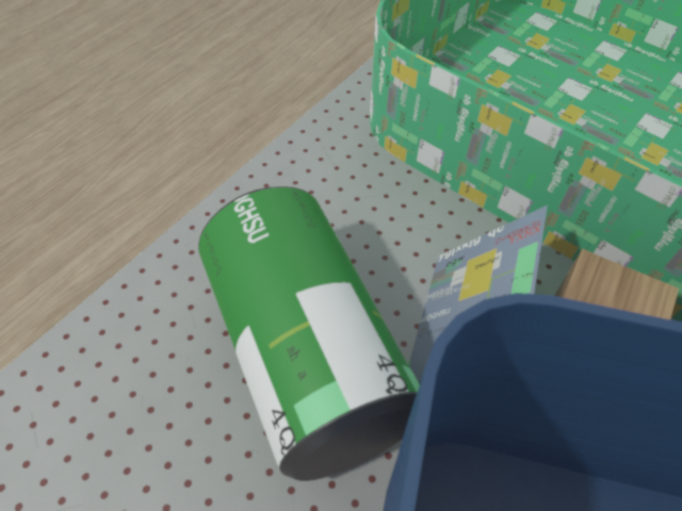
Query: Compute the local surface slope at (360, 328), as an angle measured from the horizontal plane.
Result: 29°
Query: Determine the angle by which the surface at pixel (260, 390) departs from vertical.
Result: 25°
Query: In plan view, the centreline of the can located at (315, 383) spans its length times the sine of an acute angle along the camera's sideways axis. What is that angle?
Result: 25°
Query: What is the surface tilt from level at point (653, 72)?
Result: 0°
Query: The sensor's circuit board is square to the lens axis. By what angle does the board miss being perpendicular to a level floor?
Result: 55°
